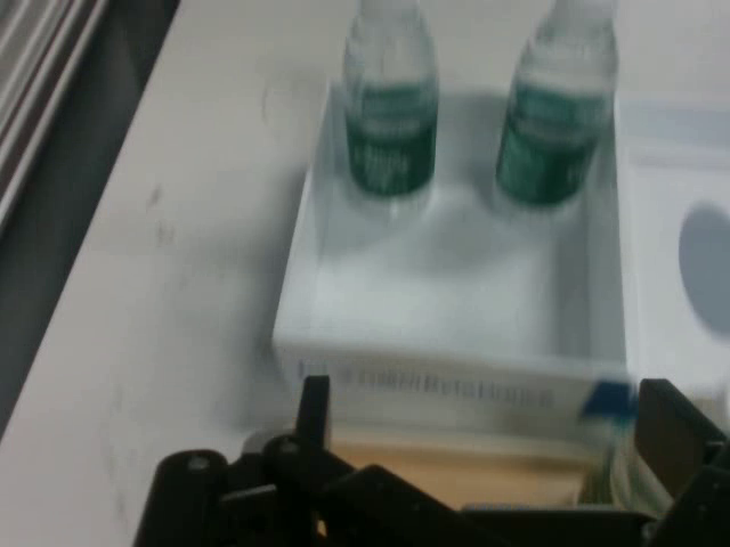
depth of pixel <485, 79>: 0.571 m
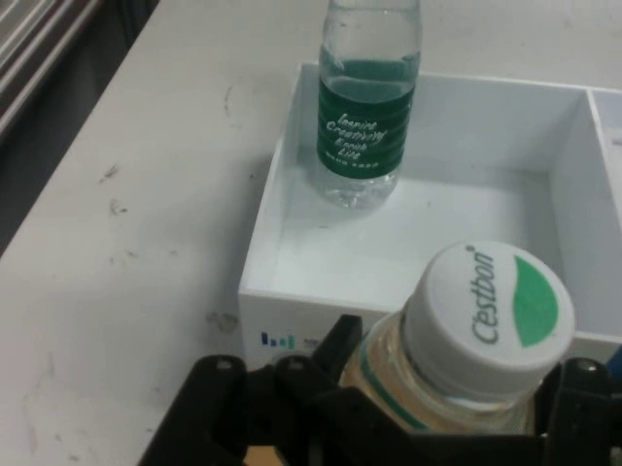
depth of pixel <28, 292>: 0.366 m
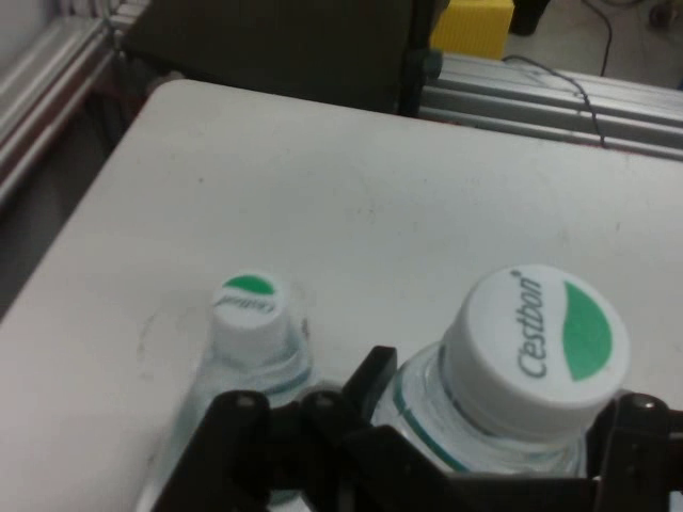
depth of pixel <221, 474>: 0.111 m
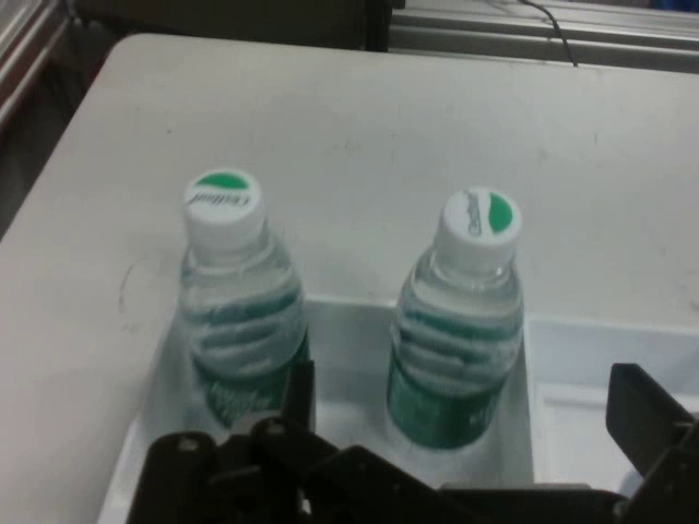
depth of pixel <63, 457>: 0.385 m
